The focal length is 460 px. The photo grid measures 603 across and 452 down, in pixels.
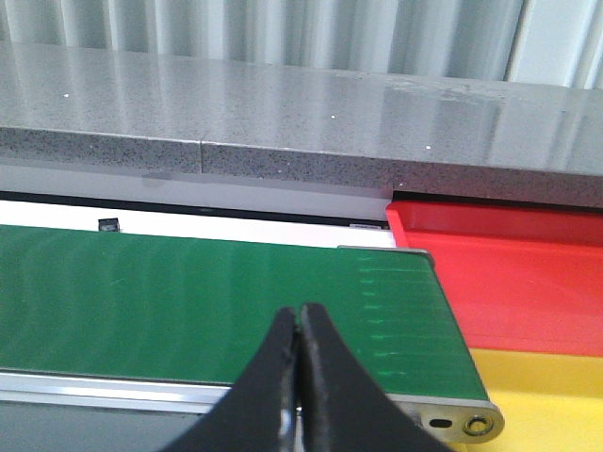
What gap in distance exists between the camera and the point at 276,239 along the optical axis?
52.8cm

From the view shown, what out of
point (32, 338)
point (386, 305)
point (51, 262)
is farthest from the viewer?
point (51, 262)

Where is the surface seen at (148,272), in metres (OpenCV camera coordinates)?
(-0.106, 0.041, 0.329)

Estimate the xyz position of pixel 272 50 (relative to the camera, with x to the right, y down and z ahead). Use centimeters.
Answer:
(-5.3, -33.5, 94.7)

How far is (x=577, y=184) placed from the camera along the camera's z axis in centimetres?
50.4

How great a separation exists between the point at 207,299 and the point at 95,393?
0.09 m

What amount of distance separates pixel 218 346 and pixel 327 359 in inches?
7.66

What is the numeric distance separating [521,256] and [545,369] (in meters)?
0.21

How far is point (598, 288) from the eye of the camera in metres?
0.47

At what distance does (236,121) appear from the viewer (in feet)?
1.94

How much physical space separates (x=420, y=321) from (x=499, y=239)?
293mm

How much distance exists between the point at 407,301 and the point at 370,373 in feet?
0.25

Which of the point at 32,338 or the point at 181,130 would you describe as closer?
the point at 32,338

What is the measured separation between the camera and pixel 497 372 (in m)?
0.34

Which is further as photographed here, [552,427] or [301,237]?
[301,237]

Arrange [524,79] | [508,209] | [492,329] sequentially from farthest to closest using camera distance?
[524,79], [508,209], [492,329]

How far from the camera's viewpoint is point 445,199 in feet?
1.77

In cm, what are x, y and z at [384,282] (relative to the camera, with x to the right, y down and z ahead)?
(6.2, 4.9, 33.5)

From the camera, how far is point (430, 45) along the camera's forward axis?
94.6 centimetres

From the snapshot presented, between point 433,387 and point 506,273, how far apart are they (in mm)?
277

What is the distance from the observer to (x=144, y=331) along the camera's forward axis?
0.28 metres

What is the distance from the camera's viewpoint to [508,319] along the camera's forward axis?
0.41m
